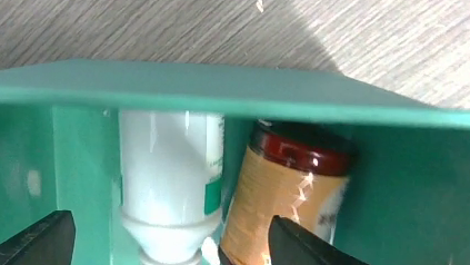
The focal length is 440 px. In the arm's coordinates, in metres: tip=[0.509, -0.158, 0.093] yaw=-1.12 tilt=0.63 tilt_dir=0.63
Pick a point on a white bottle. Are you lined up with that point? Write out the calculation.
White bottle: pixel (171, 150)
Spot straight below the gripper: (177, 200)
Gap right in the picture: about -0.002 m
Gap up in the picture: about 0.020 m
Picture right, in the arm's axes = (cos(yaw), sin(yaw)) = (cos(-1.12), sin(-1.12)) = (0.436, -0.900)
Picture up, in the arm's axes = (-sin(yaw), cos(yaw)) = (0.900, 0.436)
Move = gap right * picture right + gap up * picture up = -0.002 * (0.436, -0.900) + 0.020 * (0.900, 0.436) = (0.017, 0.011) m
New position = tip + move = (0.509, -0.158) + (0.017, 0.011) = (0.526, -0.147) m
Distance to move = sqrt(0.017^2 + 0.011^2) = 0.02025 m
Lined up (within 0.02 m)? 0.02025 >= 0.02, so no
